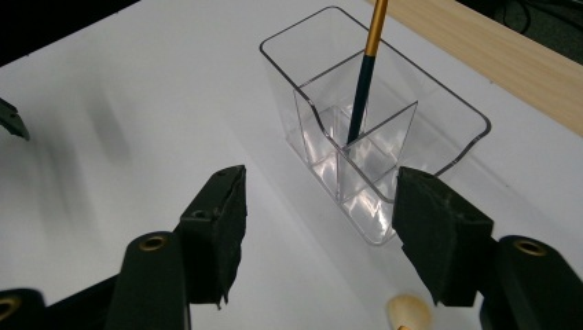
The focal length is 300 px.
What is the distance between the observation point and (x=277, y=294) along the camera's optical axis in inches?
8.33

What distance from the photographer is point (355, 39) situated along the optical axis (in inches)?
7.73

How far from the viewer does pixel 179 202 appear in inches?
10.27

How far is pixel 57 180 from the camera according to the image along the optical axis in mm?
294

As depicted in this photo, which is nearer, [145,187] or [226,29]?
[145,187]

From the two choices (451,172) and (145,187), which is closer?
(451,172)

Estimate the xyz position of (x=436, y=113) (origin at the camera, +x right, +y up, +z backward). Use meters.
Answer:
(0.082, 0.029, -0.168)

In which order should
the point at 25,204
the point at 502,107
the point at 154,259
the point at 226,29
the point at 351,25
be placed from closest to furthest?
1. the point at 154,259
2. the point at 351,25
3. the point at 502,107
4. the point at 25,204
5. the point at 226,29

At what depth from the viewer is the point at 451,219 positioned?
0.230 ft

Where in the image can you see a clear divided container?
[440, 109]

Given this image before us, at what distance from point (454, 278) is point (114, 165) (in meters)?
0.31

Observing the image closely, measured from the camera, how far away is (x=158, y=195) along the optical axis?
268mm

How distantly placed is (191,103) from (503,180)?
0.960 ft

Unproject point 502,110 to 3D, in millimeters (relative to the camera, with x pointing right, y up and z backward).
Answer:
(185, 48, -260)

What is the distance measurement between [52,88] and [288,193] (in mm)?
329

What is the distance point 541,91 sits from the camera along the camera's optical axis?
0.961ft

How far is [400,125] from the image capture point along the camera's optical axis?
18.8cm

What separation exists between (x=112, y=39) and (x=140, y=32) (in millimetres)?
40

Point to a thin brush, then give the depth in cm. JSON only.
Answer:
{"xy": [365, 76], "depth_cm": 18.3}
